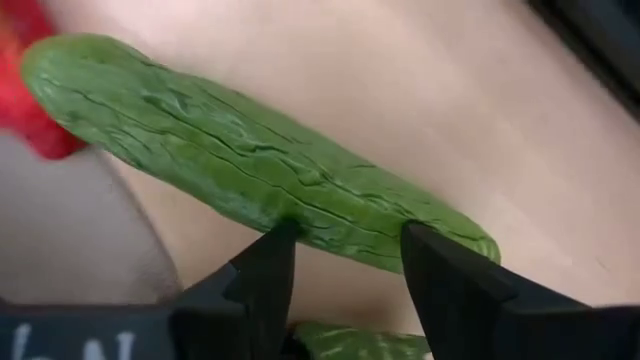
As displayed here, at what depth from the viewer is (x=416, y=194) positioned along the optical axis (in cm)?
10.9

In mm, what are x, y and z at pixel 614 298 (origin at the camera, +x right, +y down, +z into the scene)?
(128, 52, 139)

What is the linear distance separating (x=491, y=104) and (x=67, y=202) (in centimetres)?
16.9

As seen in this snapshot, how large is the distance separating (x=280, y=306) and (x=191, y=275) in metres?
0.067

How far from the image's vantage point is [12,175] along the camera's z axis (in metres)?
0.126

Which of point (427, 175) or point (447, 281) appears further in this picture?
point (427, 175)

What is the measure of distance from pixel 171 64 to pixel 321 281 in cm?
10.3

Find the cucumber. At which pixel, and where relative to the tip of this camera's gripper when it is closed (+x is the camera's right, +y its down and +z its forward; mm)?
(250, 150), offset (-32, -27, -12)

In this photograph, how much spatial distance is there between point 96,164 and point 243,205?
7.0 centimetres

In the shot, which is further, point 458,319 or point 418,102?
point 418,102

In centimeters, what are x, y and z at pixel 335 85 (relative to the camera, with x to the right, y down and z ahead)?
(0.5, -3.4, 11.4)

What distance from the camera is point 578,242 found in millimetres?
131

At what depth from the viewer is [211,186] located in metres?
0.098

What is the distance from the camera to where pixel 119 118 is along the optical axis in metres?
0.091

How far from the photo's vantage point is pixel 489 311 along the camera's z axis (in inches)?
2.38

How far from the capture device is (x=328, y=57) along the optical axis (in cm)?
11.1

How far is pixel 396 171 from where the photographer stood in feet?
0.407

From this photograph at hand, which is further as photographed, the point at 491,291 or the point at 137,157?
the point at 137,157
